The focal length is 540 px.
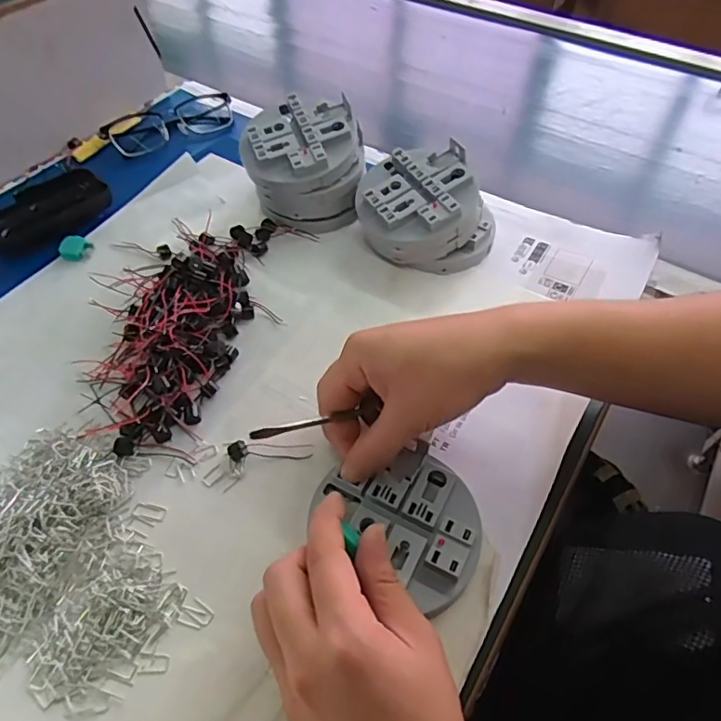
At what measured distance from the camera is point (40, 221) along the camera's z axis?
48.8 centimetres

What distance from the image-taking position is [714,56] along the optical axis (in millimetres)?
685

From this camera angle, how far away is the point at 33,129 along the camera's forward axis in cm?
55.9

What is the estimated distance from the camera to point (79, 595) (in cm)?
30.7

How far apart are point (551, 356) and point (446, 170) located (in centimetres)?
22.5

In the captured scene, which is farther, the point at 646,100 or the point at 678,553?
the point at 646,100

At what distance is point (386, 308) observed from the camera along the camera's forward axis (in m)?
0.445

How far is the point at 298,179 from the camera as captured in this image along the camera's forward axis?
45.1 cm

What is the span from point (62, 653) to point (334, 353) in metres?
0.250

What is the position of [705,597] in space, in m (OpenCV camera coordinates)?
(0.251, 0.173, 0.393)

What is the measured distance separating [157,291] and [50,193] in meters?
0.186

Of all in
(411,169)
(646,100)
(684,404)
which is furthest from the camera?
(646,100)

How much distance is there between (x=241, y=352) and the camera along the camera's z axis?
1.355 ft

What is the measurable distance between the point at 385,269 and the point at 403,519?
230mm

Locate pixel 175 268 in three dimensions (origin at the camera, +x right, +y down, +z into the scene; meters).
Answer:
(-0.147, -0.073, 0.429)

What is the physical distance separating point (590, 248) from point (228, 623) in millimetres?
416

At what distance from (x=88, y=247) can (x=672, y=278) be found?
51.2cm

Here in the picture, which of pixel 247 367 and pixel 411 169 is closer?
pixel 247 367

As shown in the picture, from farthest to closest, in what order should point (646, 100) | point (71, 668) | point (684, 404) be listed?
point (646, 100), point (684, 404), point (71, 668)

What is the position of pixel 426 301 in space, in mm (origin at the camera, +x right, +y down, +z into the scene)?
(56, -50, 457)

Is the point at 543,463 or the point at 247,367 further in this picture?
the point at 247,367

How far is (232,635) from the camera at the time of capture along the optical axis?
0.302 metres

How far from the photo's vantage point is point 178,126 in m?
0.591
